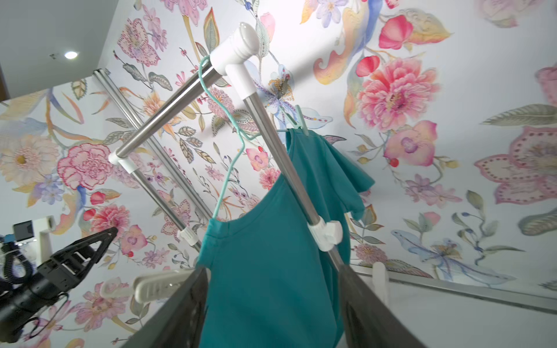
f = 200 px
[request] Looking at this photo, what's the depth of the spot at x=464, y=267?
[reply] 49.2 cm.
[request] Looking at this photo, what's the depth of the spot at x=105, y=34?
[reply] 63.3 cm.
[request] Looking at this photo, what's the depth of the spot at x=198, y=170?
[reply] 83.7 cm.
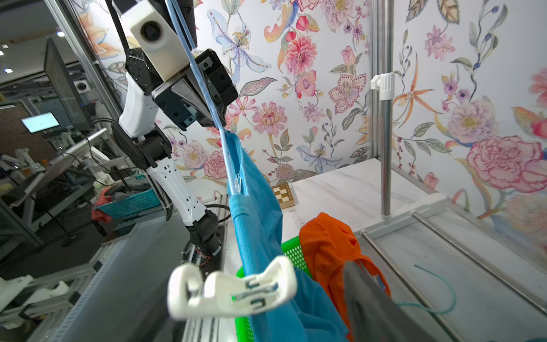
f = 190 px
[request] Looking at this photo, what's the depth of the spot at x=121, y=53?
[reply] 67.8 cm.
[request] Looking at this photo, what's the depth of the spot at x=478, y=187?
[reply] 52.1 cm.
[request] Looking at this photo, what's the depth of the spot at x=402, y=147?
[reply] 76.6 cm.
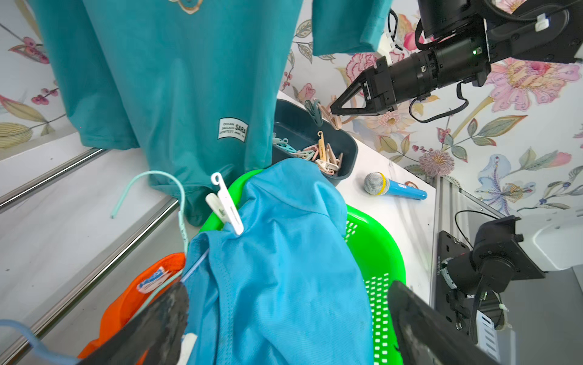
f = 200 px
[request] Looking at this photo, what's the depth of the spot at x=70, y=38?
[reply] 25.2 cm.
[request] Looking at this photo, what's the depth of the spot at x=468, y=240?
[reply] 49.0 cm.
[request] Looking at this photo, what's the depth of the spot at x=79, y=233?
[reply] 28.7 cm.
